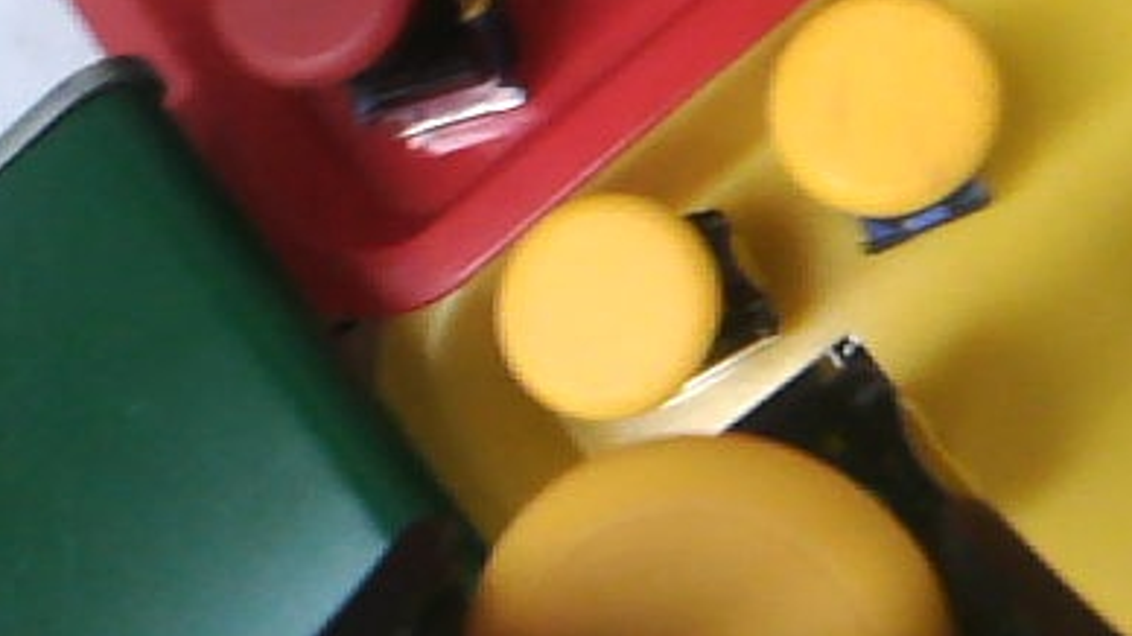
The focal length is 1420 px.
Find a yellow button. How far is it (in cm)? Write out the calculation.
Position in the image: (882, 88)
Edge pixels: (768, 105), (999, 105)
Apparent size = 999 - 768 = 231 px
Actual size: about 3.8 cm
Depth = focal length * actual size / apparent size = 1420 * 3.8 / 231 = 23.4 cm
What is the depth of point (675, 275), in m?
0.235
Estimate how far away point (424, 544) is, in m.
0.108
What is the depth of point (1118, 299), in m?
0.296
